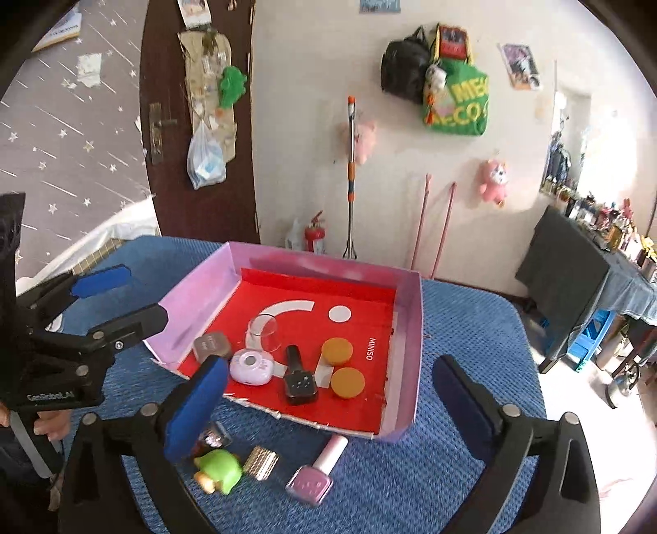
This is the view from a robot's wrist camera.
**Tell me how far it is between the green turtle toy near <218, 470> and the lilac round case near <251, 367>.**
125 mm

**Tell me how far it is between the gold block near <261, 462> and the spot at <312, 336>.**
184 mm

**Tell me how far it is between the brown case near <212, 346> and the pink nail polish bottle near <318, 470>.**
194 mm

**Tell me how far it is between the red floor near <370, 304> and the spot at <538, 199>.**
1422 mm

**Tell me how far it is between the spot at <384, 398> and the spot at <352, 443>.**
65 mm

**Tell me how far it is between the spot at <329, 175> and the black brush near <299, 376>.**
1314 mm

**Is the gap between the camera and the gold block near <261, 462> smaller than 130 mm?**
Nope

